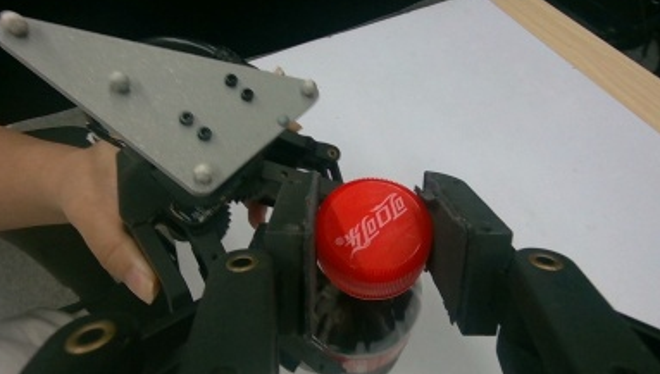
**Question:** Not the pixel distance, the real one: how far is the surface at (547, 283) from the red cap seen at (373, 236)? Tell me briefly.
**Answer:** I'd say 3.8 cm.

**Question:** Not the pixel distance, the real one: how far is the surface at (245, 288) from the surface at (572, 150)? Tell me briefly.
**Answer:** I'd say 39.8 cm.

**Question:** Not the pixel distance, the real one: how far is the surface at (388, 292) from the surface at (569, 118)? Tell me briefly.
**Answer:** I'd say 39.7 cm.

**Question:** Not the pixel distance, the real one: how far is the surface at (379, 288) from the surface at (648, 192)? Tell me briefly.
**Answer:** I'd say 37.1 cm.

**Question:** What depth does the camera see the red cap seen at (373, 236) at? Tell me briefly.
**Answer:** Around 8.9 cm.

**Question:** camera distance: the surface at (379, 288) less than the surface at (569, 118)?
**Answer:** yes

